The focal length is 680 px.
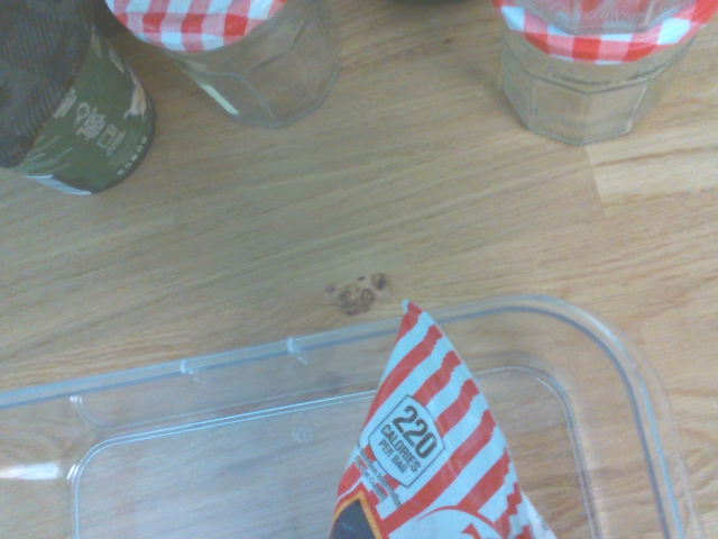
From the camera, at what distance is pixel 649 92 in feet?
0.88

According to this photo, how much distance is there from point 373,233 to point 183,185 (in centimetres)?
10.1

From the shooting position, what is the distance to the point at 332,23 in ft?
1.08

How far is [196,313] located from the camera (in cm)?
32.8

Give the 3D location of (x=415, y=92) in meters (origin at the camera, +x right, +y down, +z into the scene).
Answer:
(0.027, -0.083, 0.331)

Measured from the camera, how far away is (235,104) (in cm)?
31.9

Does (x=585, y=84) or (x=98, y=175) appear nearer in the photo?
(x=585, y=84)

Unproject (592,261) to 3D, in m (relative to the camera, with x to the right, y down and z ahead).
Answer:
(0.101, -0.001, 0.298)

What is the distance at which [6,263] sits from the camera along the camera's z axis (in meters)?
0.35

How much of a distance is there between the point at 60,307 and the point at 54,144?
0.294 feet

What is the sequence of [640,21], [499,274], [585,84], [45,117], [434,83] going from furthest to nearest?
1. [434,83]
2. [499,274]
3. [45,117]
4. [585,84]
5. [640,21]

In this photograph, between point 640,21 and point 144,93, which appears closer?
point 640,21

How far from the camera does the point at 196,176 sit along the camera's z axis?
344 millimetres

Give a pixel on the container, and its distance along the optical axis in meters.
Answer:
[224,366], 0.243 meters

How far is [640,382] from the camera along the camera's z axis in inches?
8.40

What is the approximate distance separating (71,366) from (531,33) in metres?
0.26

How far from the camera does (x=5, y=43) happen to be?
28.5 cm

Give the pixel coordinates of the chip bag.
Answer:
(431, 450)

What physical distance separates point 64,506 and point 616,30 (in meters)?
0.30
